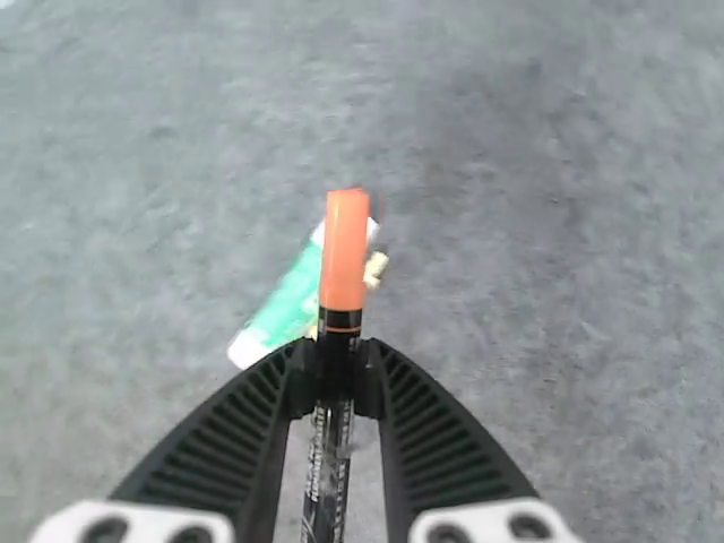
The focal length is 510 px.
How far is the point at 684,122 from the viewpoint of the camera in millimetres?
211

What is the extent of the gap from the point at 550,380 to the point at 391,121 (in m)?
0.131

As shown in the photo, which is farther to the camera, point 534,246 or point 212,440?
point 534,246

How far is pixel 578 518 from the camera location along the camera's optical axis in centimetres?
20.8

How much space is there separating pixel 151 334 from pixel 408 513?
19.1cm

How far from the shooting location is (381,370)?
118mm

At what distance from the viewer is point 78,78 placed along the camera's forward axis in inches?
9.90

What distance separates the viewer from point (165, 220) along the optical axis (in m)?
0.241

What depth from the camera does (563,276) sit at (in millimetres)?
214

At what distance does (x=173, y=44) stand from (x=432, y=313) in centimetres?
17.7

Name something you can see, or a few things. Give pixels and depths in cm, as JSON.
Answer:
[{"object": "marker", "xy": [343, 248], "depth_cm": 12.5}, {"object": "grey worktop", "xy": [566, 169], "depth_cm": 21.7}]

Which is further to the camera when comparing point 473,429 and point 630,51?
point 630,51

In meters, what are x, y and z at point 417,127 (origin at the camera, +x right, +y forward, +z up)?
(0.020, 0.227, 0.065)

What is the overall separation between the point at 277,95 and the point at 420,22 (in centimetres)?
7.2

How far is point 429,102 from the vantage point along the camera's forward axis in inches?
8.92

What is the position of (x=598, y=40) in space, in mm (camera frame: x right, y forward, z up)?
(96, 218, 99)

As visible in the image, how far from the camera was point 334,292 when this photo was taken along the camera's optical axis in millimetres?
126

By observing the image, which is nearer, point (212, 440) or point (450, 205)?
point (212, 440)
